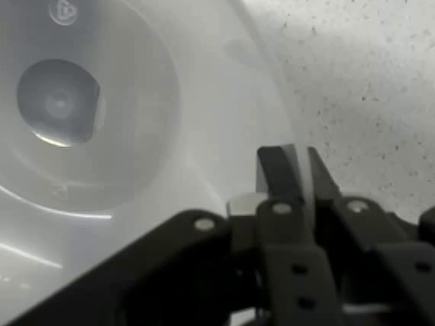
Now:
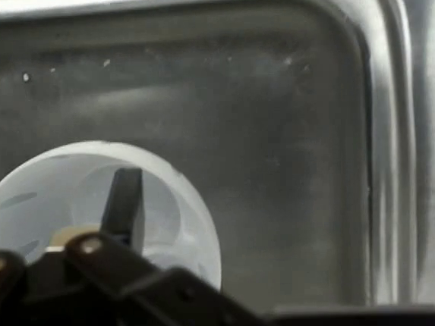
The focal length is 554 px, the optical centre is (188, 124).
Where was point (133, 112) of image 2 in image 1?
out of view
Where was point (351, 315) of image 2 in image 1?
on the gripper
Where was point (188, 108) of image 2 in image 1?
out of view
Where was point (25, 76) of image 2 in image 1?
out of view
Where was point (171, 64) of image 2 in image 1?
out of view
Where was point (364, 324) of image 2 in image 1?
on the gripper
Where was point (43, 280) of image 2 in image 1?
on the gripper
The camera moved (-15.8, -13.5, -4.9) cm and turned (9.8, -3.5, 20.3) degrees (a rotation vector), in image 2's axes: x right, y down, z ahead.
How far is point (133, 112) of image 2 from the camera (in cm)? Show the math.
Match in image 1: out of view, so can't triangulate
Estimated depth ≈ 47.9 cm
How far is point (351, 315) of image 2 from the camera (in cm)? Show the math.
Match in image 1: it moves with the camera, so can't triangulate
Estimated depth ≈ 9.3 cm
